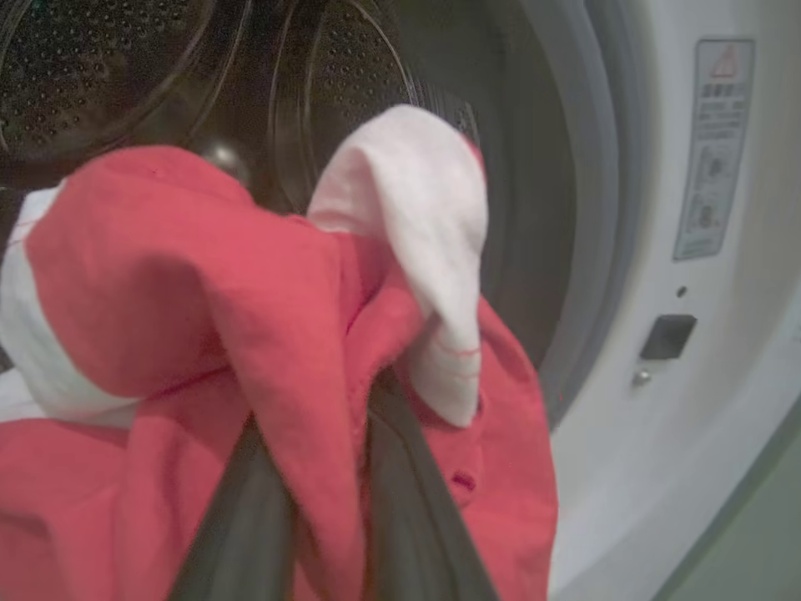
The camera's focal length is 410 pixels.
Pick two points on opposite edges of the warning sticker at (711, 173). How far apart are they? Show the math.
Actual size ~ 7.5 cm
Edges: (703, 256), (726, 40)
Size in the image = sqrt((726 - 703)**2 + (256 - 40)**2) = 217 px
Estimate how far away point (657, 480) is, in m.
0.198
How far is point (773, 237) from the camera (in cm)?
15.0
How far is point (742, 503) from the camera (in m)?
0.243
